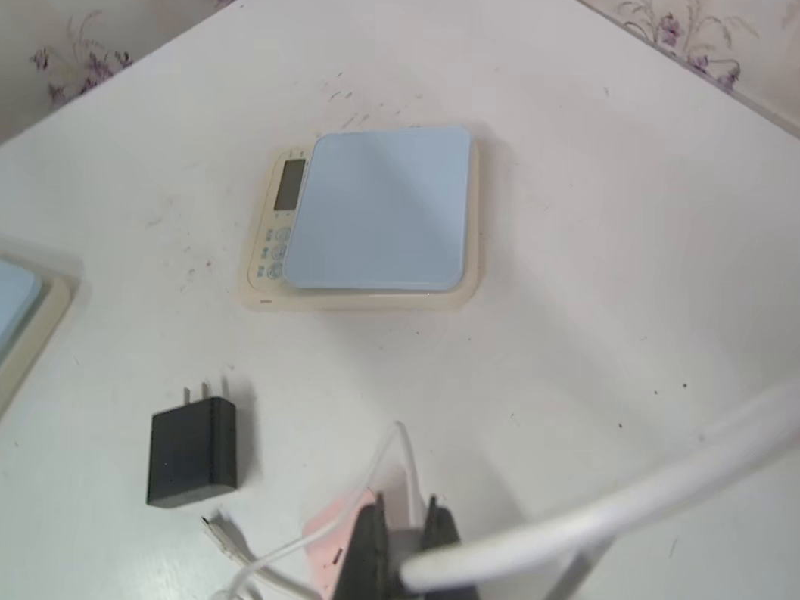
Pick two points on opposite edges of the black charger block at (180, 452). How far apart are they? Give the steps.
True size ≈ 5.2 cm
Edges: (150, 453), (236, 451)
Size in pixels = √((236 - 150)² + (453 - 451)²) = 86 px
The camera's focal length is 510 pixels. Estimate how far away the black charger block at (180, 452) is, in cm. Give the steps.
Depth = focal length × true size / size in pixels = 510 × 5.2 / 86 = 30.8 cm
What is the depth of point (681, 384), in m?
0.298
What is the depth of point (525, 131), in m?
0.411
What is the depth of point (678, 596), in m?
0.252
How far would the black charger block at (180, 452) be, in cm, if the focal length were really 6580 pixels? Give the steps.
Depth = focal length × true size / size in pixels = 6580 × 5.2 / 86 = 397.9 cm
